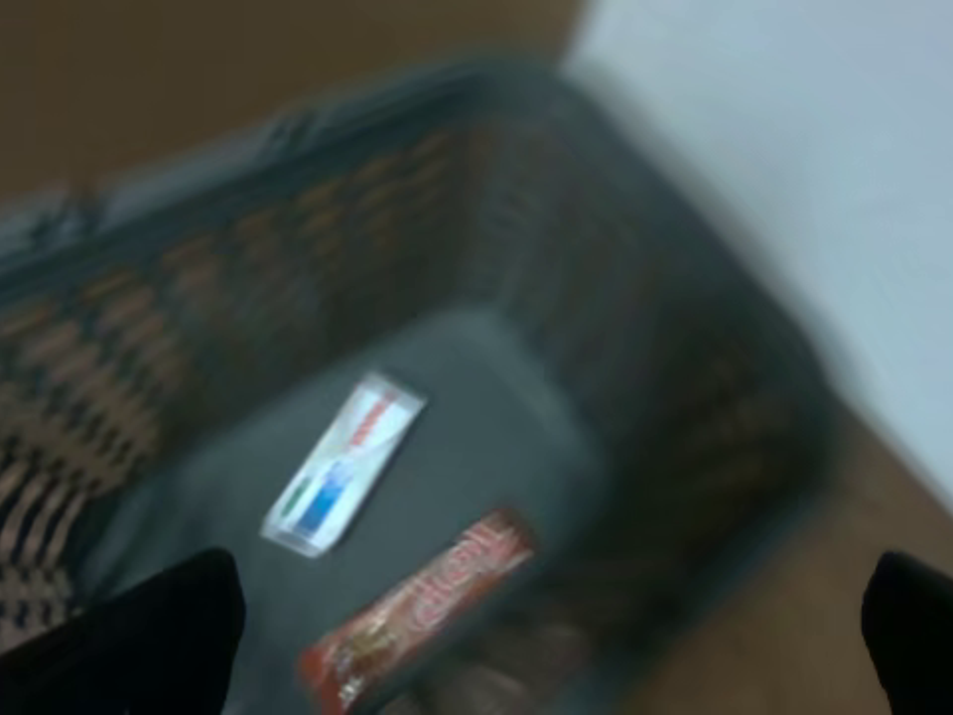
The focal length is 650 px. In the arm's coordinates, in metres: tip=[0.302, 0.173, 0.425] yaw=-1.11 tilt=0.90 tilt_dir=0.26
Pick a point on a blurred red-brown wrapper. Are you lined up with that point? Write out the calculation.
Blurred red-brown wrapper: pixel (421, 594)
Going straight down, the gripper lands at: (405, 633)
Error right in the picture: about 0.009 m
Error up in the picture: about 0.025 m
Picture right, in the arm's axes = (cos(yaw), sin(yaw)) = (cos(-1.11), sin(-1.11)) = (0.445, -0.896)
Picture up, in the arm's axes = (-sin(yaw), cos(yaw)) = (0.896, 0.445)
Move = error right * picture right + error up * picture up = 0.009 * (0.445, -0.896) + 0.025 * (0.896, 0.445) = (0.026, 0.003) m
Target = tip + move = (0.302, 0.173) + (0.026, 0.003) = (0.328, 0.176) m
Distance to move = sqrt(0.026^2 + 0.003^2) = 0.026 m
Lined up (within 0.02 m)? 0.026 >= 0.02, so no
